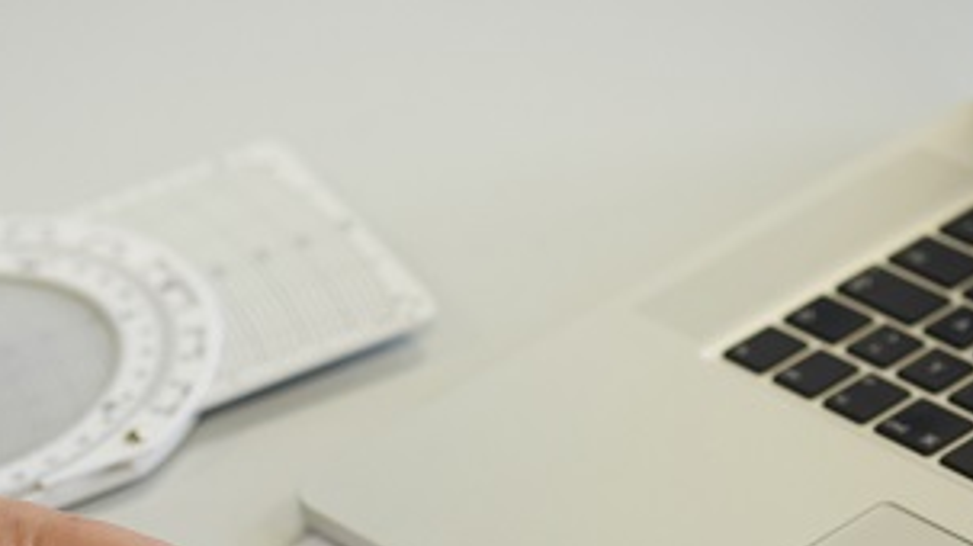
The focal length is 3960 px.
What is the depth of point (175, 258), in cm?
93.9
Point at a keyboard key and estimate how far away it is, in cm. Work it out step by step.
Position in the image: (894, 297)
Edges: (842, 284), (948, 303)
Size in pixels = sqrt((948 - 842)^2 + (303 - 284)^2) = 108 px
True size: about 2.4 cm
Distance = focal length * true size / size in pixels = 3960 * 2.4 / 108 = 88.0 cm
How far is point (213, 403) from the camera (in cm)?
90.2
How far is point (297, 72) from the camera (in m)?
1.040
